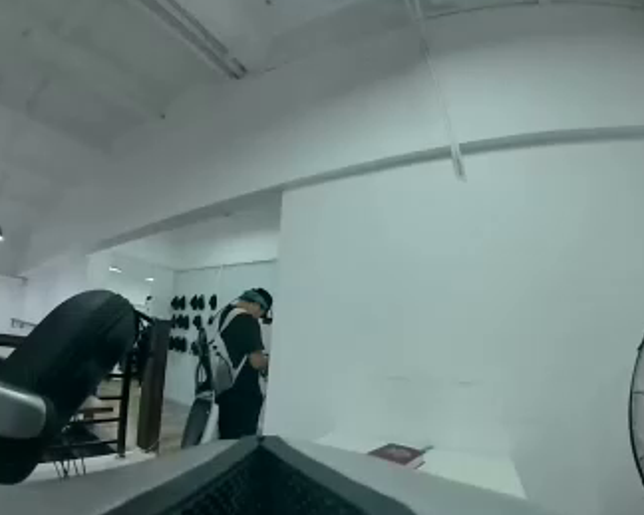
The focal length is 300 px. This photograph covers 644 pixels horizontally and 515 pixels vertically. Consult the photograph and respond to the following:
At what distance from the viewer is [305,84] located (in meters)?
1.941

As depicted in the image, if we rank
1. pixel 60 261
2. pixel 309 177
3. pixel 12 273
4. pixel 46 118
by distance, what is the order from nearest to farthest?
pixel 309 177 → pixel 46 118 → pixel 60 261 → pixel 12 273

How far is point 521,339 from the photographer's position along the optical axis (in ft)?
3.587

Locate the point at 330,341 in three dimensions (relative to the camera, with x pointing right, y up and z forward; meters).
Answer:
(0.050, -0.401, 1.427)

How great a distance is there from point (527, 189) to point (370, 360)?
1.024 meters

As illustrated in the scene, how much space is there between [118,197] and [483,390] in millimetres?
3550

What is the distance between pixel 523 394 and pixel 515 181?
0.881 meters

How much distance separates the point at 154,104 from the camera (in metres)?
2.715

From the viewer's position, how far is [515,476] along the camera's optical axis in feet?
2.616

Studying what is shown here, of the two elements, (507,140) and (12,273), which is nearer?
(507,140)

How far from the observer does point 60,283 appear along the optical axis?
392.0 cm

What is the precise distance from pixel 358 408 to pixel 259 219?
307.1cm

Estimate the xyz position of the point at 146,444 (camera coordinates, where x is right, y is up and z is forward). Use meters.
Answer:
(-1.355, -1.476, 1.831)

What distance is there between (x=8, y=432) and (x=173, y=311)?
477.7 cm

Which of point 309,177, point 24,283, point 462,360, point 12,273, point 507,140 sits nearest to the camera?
point 462,360

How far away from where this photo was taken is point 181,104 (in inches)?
105.15

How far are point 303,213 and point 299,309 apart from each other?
0.543m

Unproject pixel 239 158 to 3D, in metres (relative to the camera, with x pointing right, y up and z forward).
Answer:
(-0.558, 0.708, 2.029)

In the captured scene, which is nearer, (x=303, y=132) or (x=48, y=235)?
(x=303, y=132)

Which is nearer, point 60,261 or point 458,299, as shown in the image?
point 458,299

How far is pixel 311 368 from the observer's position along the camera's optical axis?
142.6 cm

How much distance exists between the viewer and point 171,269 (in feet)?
14.797

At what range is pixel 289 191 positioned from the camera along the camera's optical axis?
1.806 metres
